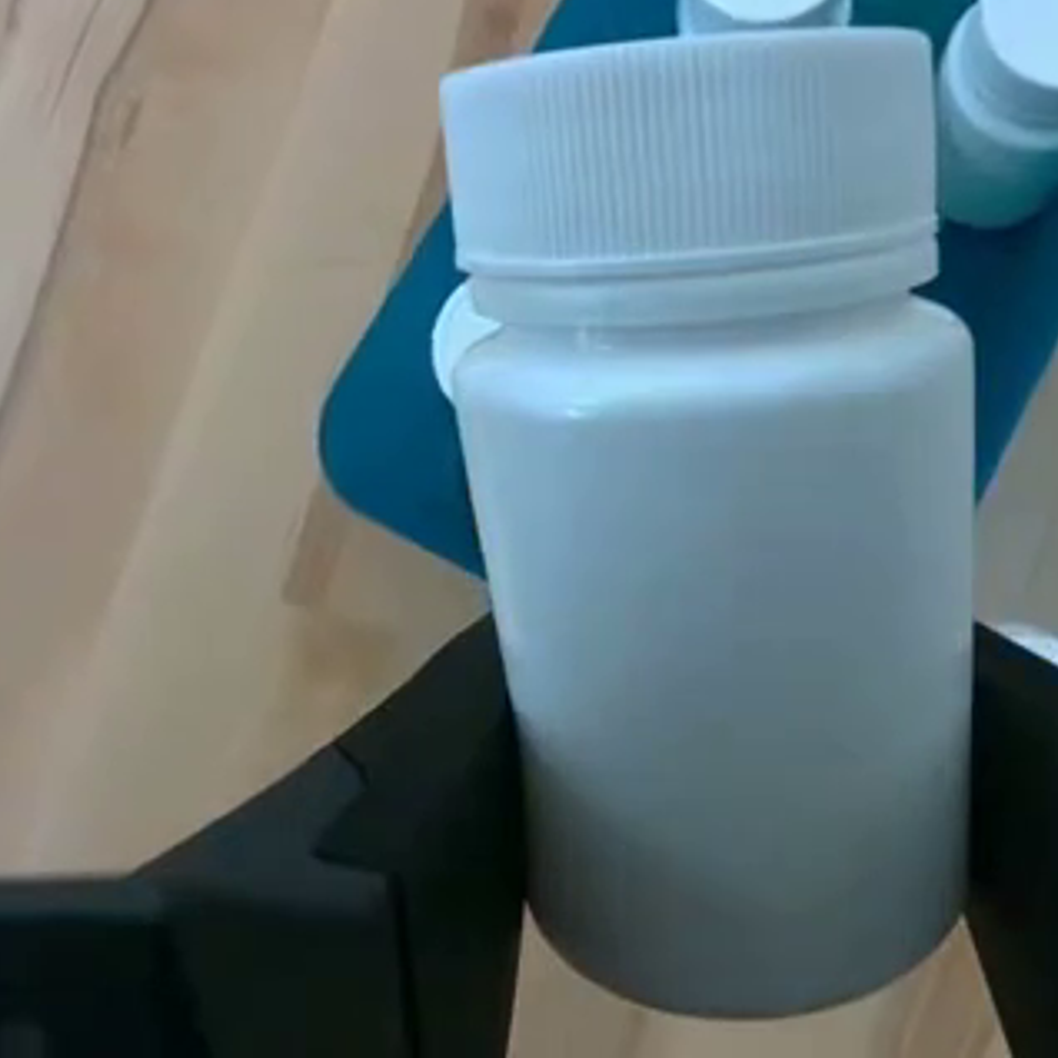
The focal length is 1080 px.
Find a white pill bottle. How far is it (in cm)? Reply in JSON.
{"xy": [706, 527], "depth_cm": 7.0}
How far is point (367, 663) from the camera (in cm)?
28.0
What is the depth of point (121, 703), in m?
0.28
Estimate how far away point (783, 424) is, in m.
0.07
